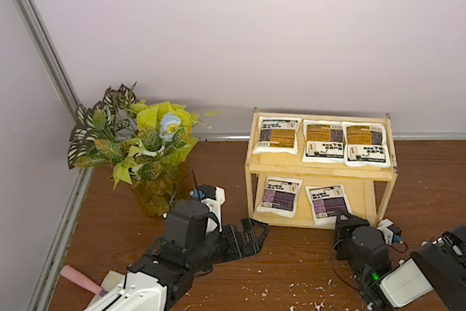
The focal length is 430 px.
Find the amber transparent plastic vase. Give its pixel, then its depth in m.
(158, 188), 1.079 m
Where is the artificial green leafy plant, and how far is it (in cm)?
(128, 135), 100.7 cm
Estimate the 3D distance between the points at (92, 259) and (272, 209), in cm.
44.1
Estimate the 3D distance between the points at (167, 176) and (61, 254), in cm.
31.4
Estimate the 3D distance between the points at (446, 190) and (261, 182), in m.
0.487
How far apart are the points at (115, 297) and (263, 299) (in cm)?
43.7
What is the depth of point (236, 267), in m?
0.987
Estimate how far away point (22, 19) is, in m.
0.957
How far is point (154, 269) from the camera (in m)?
0.635
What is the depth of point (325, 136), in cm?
93.1
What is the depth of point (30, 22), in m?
0.961
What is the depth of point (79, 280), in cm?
94.2
